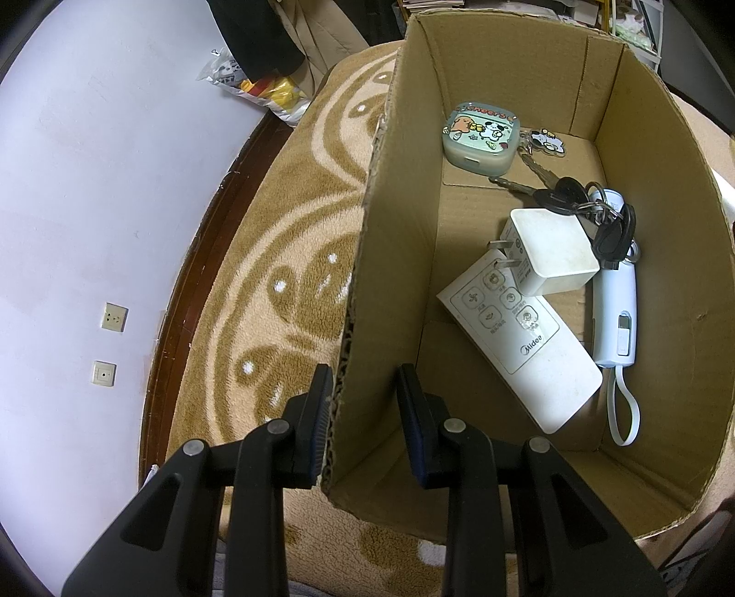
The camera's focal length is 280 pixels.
The depth of the spot at x=531, y=379 is 128mm.
The depth of the spot at x=134, y=392 is 749mm.
The depth of the spot at x=420, y=404 is 87mm.
